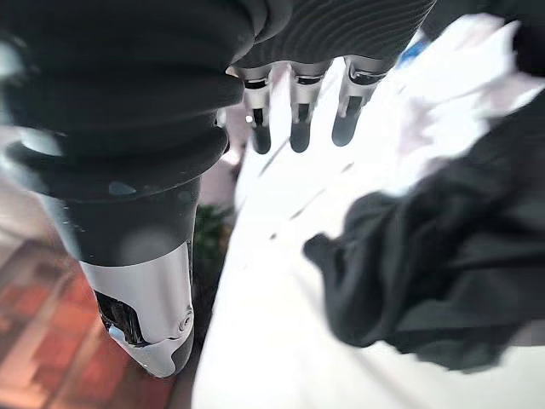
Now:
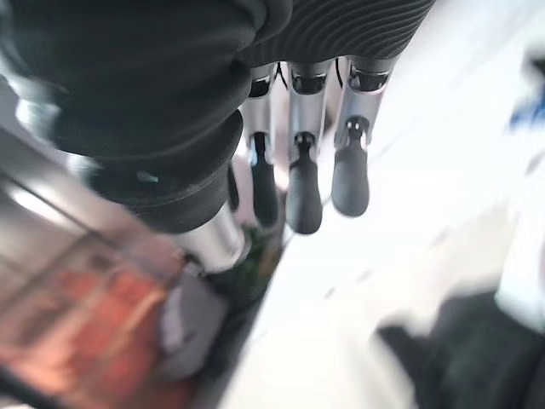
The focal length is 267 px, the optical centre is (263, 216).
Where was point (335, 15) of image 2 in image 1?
on the gripper
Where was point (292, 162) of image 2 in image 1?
moved
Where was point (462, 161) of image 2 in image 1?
hidden
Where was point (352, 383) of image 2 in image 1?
[291, 297]
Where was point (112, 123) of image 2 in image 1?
on the gripper
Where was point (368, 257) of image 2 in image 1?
[296, 199]
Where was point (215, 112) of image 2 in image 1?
on the gripper
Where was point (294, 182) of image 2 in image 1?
moved
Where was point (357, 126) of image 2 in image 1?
moved
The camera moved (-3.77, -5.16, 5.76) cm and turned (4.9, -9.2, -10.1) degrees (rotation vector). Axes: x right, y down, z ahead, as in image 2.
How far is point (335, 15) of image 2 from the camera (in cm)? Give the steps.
Match in image 1: it moves with the camera, so can't triangulate
Depth by eye ≈ 7.7 cm
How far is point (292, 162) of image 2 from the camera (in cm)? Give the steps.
Match in image 1: it moved, so can't triangulate
Depth by eye ≈ 14.1 cm
